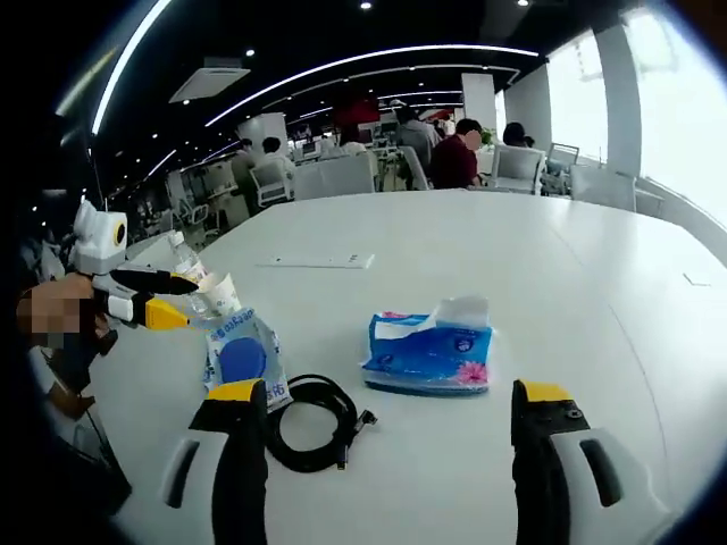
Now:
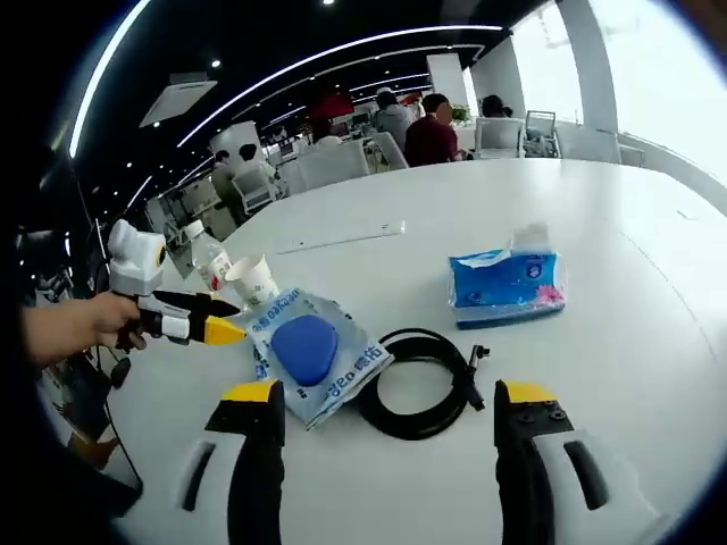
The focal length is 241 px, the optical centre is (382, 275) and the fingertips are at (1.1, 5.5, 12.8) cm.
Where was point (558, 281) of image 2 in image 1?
[490, 359]
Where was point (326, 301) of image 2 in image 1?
[268, 329]
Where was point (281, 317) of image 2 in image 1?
[233, 333]
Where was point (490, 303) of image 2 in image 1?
[399, 372]
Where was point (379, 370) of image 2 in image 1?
[279, 406]
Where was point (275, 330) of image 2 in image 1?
[226, 344]
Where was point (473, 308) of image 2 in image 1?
[381, 373]
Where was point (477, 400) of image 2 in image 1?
[342, 460]
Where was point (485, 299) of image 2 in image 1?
[395, 366]
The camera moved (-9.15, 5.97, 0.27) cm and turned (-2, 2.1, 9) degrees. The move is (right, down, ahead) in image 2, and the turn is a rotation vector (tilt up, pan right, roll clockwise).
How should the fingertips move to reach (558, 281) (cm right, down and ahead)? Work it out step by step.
Match in image 1: (490, 359)
Lens distortion: too large to triangulate
Depth by eye ≈ 24.1 cm
Right of the camera ≈ 21.9 cm
Down from the camera ≈ 0.7 cm
From the fingertips = (right, down, depth) − fingertips = (21.9, 0.7, 24.1) − (1.1, 5.5, 12.8) = (20.8, -4.8, 11.3) cm
If I closed now, would that point be between the fingertips? no
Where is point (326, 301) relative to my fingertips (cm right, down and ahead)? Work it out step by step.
Match in image 1: (268, 329)
Lens distortion: too large to triangulate
Depth by eye ≈ 30.8 cm
Right of the camera ≈ -7.3 cm
Down from the camera ≈ 3.5 cm
From the fingertips = (right, down, depth) − fingertips = (-7.3, 3.5, 30.8) − (1.1, 5.5, 12.8) = (-8.4, -2.0, 18.0) cm
If I closed now, would that point be between the fingertips? no
